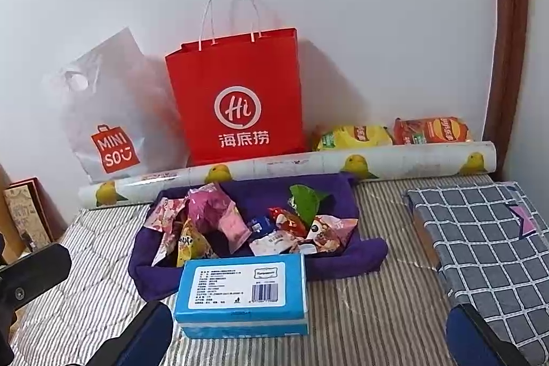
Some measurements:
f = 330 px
To set a cup down as far from the white Miniso bag at (112,115) as possible, which side of the image should it go on, left or right?
(A) left
(B) right
=> (B)
Which way should the folded checked cloth at (501,259) be pushed to move it toward the nearest side edge of the photo, left or right?
(A) right
(B) left
=> (A)
Want the white Miniso bag at (112,115) farther from the image centre? Push it from which side, right or left?
(A) left
(B) right
=> (B)
If a grasp were aimed at the exact centre of this view, on which side of the folded checked cloth at (501,259) would the gripper close, right or left?
(A) left
(B) right
=> (A)
